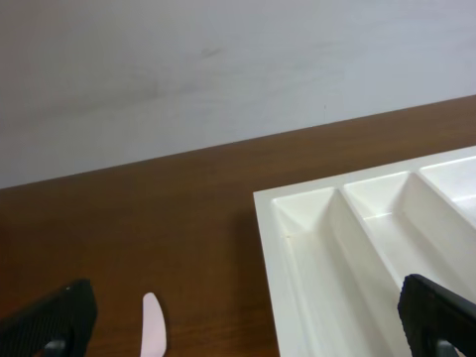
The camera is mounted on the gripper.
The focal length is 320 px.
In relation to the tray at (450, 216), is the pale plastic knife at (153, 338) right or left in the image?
Left
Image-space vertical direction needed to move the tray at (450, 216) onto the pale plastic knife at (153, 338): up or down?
Down
